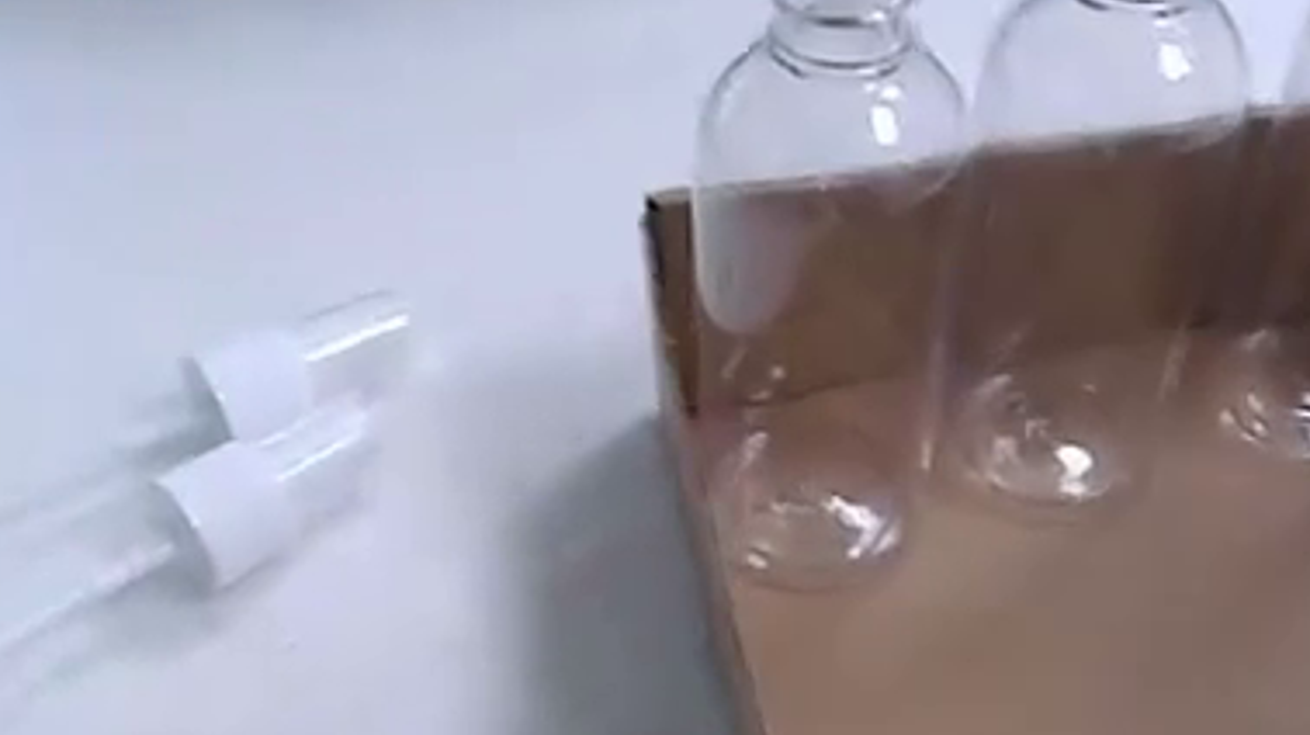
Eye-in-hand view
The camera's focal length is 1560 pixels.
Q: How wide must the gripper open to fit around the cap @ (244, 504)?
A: 2.5 cm
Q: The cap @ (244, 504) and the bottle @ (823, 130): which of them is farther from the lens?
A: the cap
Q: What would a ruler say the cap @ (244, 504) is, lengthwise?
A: 4.7 cm
